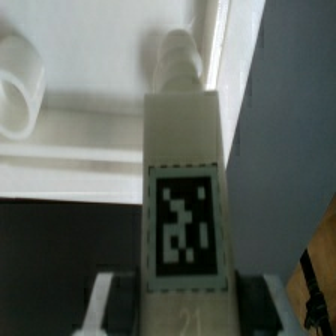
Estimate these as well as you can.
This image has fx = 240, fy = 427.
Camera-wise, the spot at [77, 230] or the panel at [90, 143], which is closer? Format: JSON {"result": "panel at [90, 143]"}
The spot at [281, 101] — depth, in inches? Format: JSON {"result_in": 8.3}
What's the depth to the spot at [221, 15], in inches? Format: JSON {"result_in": 5.8}
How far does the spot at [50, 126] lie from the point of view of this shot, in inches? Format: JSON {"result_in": 7.4}
